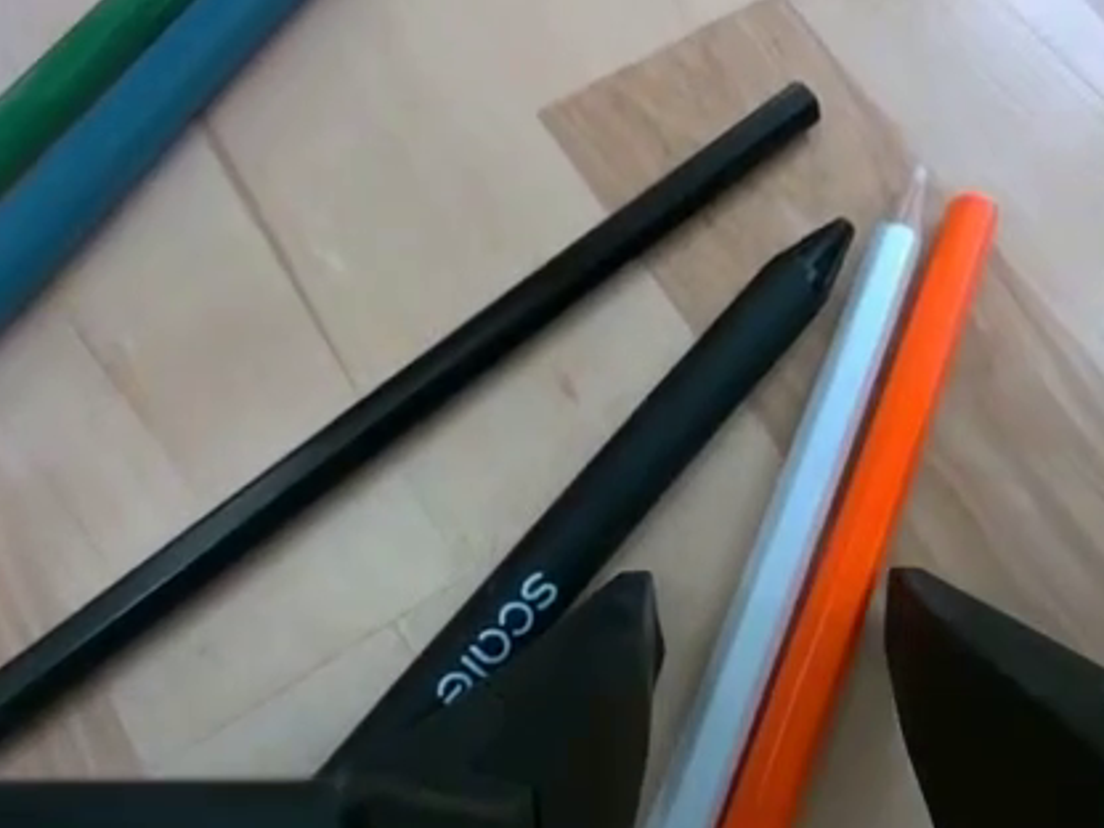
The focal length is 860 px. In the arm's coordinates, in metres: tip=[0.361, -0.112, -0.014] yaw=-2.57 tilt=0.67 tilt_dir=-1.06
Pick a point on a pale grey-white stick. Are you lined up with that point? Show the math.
Pale grey-white stick: pixel (792, 548)
Spot straight below the gripper: (761, 610)
Gap right in the image ≈ 0.003 m
Gap up in the image ≈ 0.006 m
Image right, in the arm's axes = (cos(yaw), sin(yaw)) = (cos(-2.57), sin(-2.57)) = (-0.841, -0.541)
Image up, in the arm's axes = (-sin(yaw), cos(yaw)) = (0.541, -0.841)
Move = gap right × image right + gap up × image up = 0.003 × (-0.841, -0.541) + 0.006 × (0.541, -0.841) = (0.001, -0.007) m
Goal = tip + move = (0.361, -0.112) + (0.001, -0.007) = (0.362, -0.119) m
Distance to move = √(0.001² + (-0.007)²) = 0.007 m
Lined up (within 0.02 m)? 0.007 < 0.02, so yes
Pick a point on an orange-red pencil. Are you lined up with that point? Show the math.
Orange-red pencil: pixel (847, 548)
Spot straight below the gripper: (761, 610)
Gap right in the image ≈ 0.010 m
Gap up in the image ≈ 0.007 m
Image right, in the arm's axes = (cos(yaw), sin(yaw)) = (cos(-2.57), sin(-2.57)) = (-0.841, -0.541)
Image up, in the arm's axes = (-sin(yaw), cos(yaw)) = (0.541, -0.841)
Move = gap right × image right + gap up × image up = 0.010 × (-0.841, -0.541) + 0.007 × (0.541, -0.841) = (-0.005, -0.011) m
Goal = tip + move = (0.361, -0.112) + (-0.005, -0.011) = (0.356, -0.123) m
Distance to move = √((-0.005)² + (-0.011)²) = 0.012 m
Lined up (within 0.02 m)? 0.012 < 0.02, so yes
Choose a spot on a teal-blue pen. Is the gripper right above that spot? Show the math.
Teal-blue pen: pixel (91, 147)
Spot straight below the gripper: (761, 610)
Gap right in the image ≈ -0.087 m
Gap up in the image ≈ 0.057 m
Image right, in the arm's axes = (cos(yaw), sin(yaw)) = (cos(-2.57), sin(-2.57)) = (-0.841, -0.541)
Image up, in the arm's axes = (-sin(yaw), cos(yaw)) = (0.541, -0.841)
Move = gap right × image right + gap up × image up = -0.087 × (-0.841, -0.541) + 0.057 × (0.541, -0.841) = (0.104, -0.001) m
Goal = tip + move = (0.361, -0.112) + (0.104, -0.001) = (0.465, -0.113) m
Distance to move = √(0.104² + (-0.001)²) = 0.104 m
Lined up (within 0.02 m)? 0.104 ≥ 0.02, so no
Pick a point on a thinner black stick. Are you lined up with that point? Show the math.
Thinner black stick: pixel (359, 425)
Spot straight below the gripper: (761, 610)
Gap right in the image ≈ -0.049 m
Gap up in the image ≈ 0.021 m
Image right, in the arm's axes = (cos(yaw), sin(yaw)) = (cos(-2.57), sin(-2.57)) = (-0.841, -0.541)
Image up, in the arm's axes = (-sin(yaw), cos(yaw)) = (0.541, -0.841)
Move = gap right × image right + gap up × image up = -0.049 × (-0.841, -0.541) + 0.021 × (0.541, -0.841) = (0.053, 0.009) m
Goal = tip + move = (0.361, -0.112) + (0.053, 0.009) = (0.414, -0.103) m
Distance to move = √(0.053² + 0.009²) = 0.054 m
Lined up (within 0.02 m)? 0.054 ≥ 0.02, so no
